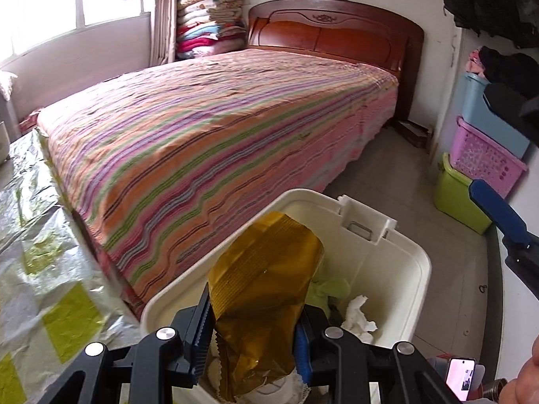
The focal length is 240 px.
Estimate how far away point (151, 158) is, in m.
0.314
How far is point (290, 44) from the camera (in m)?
1.689
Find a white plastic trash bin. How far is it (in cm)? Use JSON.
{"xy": [384, 265], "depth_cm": 21.9}
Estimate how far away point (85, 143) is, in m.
0.382
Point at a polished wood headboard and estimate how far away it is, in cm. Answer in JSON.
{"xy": [344, 30], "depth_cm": 135.8}
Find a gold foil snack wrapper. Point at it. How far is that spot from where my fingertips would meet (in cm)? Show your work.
Where the fingertips would meet: pixel (249, 289), depth ~ 13.1 cm
Gold foil snack wrapper: pixel (259, 281), depth ~ 8.8 cm
Forward = object depth - fingertip depth = 8.8 - 13.1 = -4.3 cm
Right of the fingertips ~ 0.4 cm
Down from the fingertips ~ -1.4 cm
Distance = sqrt(forward**2 + right**2 + down**2) = sqrt((-4.3)**2 + 0.4**2 + (-1.4)**2) = 4.5 cm
